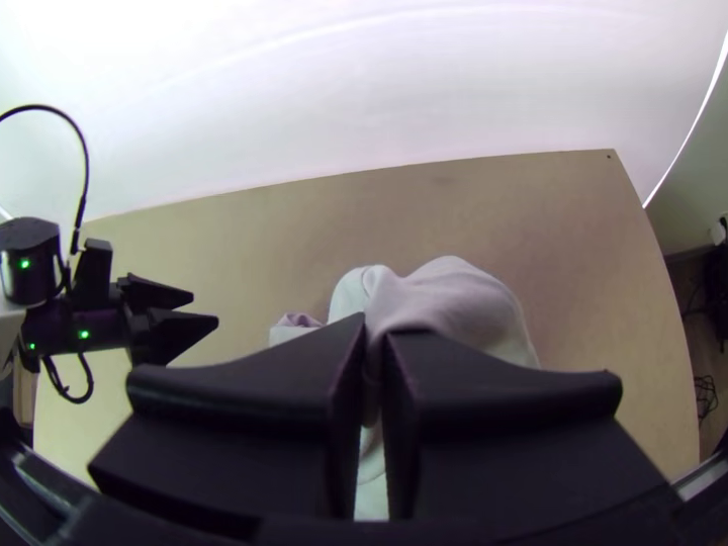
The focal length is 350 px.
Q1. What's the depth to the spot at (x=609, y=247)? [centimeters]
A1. 39.4

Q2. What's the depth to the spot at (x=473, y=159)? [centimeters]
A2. 50.4

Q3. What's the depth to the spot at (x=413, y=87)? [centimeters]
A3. 42.8

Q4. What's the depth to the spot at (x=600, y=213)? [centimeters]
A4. 41.7

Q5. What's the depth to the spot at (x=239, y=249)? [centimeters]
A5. 52.7

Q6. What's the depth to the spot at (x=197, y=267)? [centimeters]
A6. 53.1

